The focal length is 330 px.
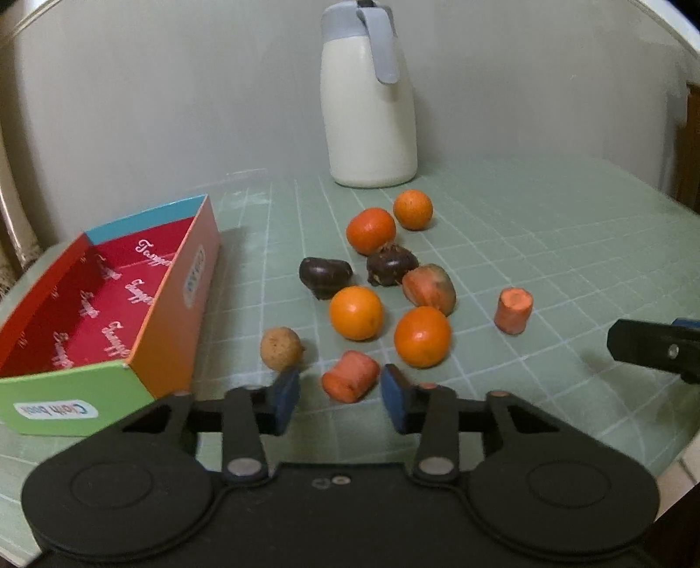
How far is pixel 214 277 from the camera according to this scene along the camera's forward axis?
273mm

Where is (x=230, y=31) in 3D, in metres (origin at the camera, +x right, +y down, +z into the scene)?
(-0.180, -0.420, 0.368)

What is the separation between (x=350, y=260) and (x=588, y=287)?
0.653 ft

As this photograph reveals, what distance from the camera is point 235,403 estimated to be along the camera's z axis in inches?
3.45

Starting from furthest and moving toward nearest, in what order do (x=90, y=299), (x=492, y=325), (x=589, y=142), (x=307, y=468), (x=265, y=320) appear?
(x=589, y=142) > (x=90, y=299) > (x=265, y=320) > (x=492, y=325) > (x=307, y=468)

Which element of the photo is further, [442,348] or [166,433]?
[442,348]

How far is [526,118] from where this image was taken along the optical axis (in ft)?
1.663

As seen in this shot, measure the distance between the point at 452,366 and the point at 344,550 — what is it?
0.461ft

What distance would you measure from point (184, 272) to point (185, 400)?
0.425ft

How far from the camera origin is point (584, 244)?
25.4 centimetres

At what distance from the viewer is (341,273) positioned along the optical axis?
8.64 inches

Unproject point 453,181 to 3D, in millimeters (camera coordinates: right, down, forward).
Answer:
(153, -157, 417)

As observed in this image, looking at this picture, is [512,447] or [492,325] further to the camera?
[492,325]

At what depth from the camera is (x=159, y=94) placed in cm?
40.3

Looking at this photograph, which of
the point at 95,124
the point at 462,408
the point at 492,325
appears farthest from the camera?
the point at 95,124

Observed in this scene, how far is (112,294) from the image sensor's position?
0.865ft

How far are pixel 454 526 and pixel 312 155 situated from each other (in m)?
0.546

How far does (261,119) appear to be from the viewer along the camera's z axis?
46.5 cm

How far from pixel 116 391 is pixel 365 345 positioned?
13.6 cm

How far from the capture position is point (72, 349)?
0.200 meters

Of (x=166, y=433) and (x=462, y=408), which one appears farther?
(x=462, y=408)

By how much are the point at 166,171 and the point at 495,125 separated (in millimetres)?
611

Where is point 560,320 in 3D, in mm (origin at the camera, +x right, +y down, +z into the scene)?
(144, 17, 182)
